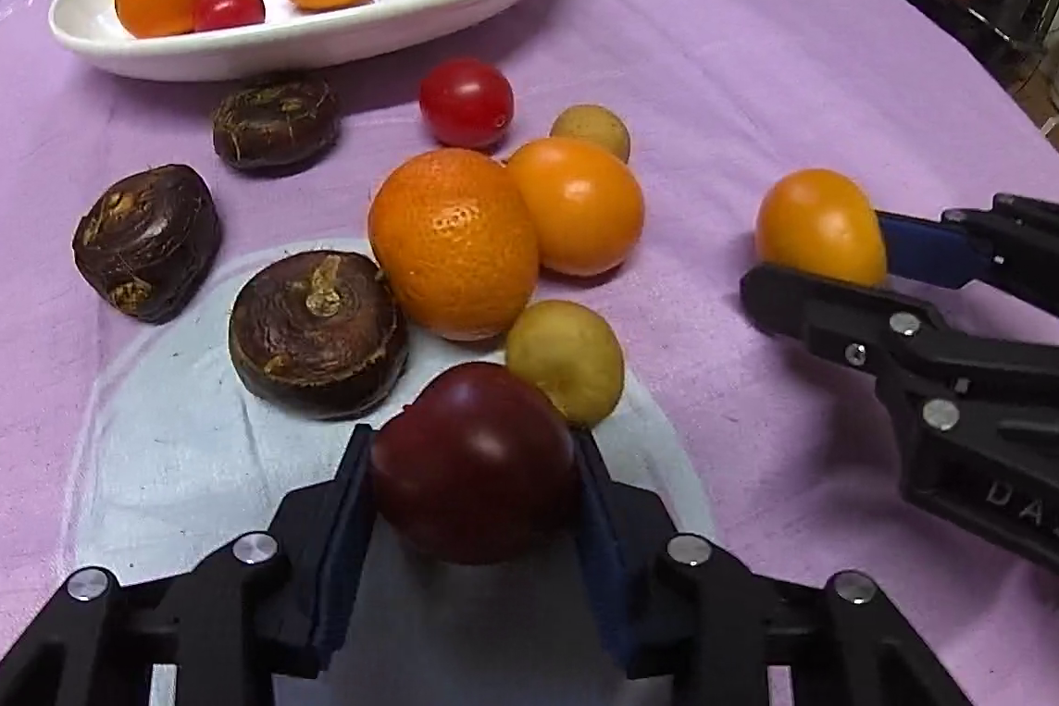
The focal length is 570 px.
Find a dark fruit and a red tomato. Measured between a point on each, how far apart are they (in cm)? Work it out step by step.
Dark fruit: at (476, 480), depth ≈ 9.2 cm
Red tomato: at (466, 96), depth ≈ 16.5 cm
Difference across the image ≈ 9.2 cm
Depth difference = 16.5 - 9.2 = 7.3 cm
Total distance = √(difference across the image² + depth difference²) = √(9.2² + 7.3²) = 11.7 cm
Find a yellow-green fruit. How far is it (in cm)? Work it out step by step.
Location: (563, 347)
Edge pixels: (522, 313), (619, 400)
Apparent size = √((619 - 522)² + (400 - 313)²) = 130 px
Actual size ≈ 2.8 cm
Distance = focal length × actual size / apparent size = 570 × 2.8 / 130 = 12.3 cm
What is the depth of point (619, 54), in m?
0.21
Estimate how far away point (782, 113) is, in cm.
19.8
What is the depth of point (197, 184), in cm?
14.6
